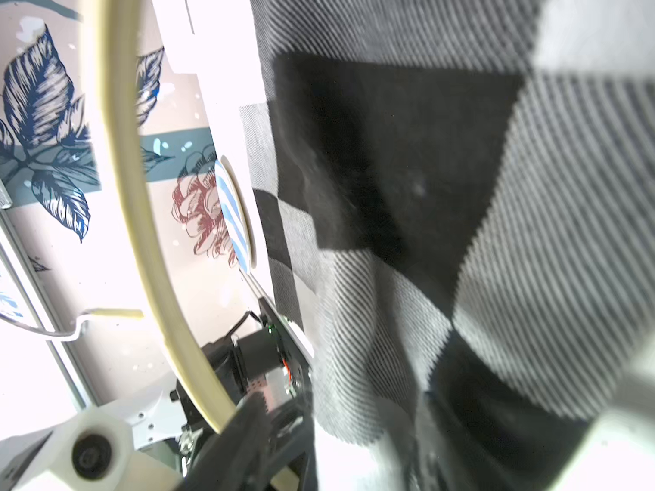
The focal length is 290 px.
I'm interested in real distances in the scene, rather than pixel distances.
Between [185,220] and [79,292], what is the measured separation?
9.12 inches

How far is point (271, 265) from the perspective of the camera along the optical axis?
0.328m

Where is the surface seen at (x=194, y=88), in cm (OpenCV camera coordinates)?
(-26.4, -29.2, 58.4)

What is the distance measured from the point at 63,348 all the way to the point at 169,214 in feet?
1.015

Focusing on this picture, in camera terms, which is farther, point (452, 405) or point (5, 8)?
point (5, 8)

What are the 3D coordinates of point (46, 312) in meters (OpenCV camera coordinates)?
(-0.520, 0.115, 0.563)

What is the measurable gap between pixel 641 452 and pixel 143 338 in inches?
31.27

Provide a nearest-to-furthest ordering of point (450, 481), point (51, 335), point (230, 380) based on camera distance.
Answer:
1. point (450, 481)
2. point (230, 380)
3. point (51, 335)

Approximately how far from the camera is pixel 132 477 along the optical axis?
0.142 meters

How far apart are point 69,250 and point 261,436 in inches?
26.17

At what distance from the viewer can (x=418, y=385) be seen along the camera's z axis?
96mm

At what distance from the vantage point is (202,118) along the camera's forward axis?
1.983 ft

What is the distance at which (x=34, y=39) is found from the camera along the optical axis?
1.545ft

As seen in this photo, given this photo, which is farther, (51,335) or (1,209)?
(51,335)

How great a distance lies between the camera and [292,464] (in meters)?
0.141

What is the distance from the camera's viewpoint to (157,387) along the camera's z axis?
0.389m

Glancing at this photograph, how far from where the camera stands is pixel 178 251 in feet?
2.160

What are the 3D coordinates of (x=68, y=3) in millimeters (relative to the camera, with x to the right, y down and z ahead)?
(-413, -361, 477)

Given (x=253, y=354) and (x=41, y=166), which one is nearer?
(x=253, y=354)

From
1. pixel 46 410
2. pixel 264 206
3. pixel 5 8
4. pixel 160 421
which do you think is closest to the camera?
pixel 264 206

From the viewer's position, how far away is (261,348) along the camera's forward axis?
0.444 m

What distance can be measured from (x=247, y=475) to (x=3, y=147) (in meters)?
0.678

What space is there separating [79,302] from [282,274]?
54.3 centimetres
